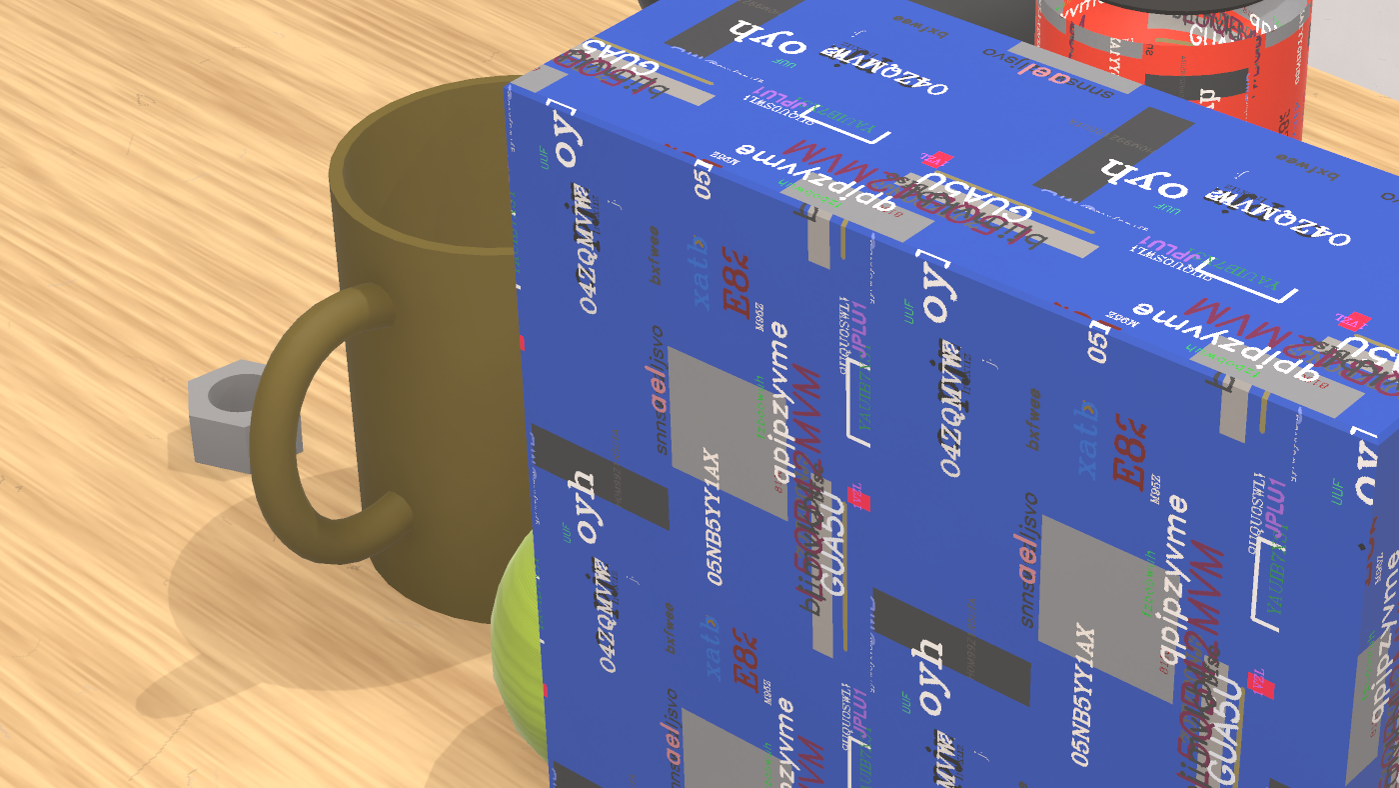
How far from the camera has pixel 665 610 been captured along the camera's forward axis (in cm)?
57.9

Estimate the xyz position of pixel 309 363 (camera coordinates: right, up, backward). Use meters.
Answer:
(-0.081, 0.006, -0.718)

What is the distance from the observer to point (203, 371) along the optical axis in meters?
0.856

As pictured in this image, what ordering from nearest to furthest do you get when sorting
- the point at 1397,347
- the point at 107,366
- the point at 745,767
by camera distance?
the point at 1397,347, the point at 745,767, the point at 107,366

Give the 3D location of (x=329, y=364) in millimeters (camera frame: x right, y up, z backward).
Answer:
(-91, 7, -857)

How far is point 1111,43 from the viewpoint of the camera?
0.738m

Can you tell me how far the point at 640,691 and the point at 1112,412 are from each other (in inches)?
5.31

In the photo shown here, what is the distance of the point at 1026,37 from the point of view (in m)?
0.976

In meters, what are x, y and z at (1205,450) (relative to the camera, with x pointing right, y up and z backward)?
(0.070, -0.008, -0.479)

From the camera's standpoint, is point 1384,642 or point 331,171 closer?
point 1384,642

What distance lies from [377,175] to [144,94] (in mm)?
227

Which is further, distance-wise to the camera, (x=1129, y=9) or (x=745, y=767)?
(x=1129, y=9)

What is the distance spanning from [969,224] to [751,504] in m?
0.069

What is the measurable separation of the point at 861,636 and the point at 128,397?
34.5cm

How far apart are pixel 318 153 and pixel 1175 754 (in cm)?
48.3

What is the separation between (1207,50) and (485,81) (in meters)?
0.161

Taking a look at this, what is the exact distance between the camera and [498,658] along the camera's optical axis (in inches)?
27.53

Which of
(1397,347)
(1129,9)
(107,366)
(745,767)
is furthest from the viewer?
(107,366)

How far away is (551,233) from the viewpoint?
555 mm

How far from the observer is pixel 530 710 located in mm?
692

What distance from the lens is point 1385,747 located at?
49.7 centimetres

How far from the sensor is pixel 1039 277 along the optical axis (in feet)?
1.619

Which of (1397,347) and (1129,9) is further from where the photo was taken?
(1129,9)
